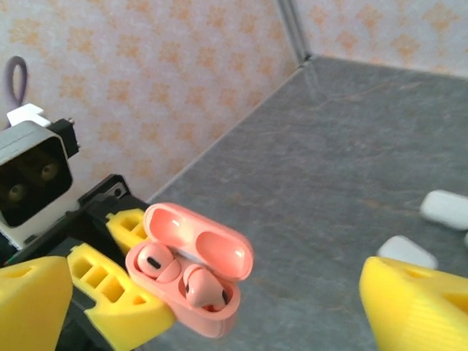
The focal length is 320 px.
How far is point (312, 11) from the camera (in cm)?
79.9
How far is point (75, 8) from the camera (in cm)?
60.5
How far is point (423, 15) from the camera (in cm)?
58.8
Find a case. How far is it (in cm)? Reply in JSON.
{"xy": [201, 320], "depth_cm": 14.5}
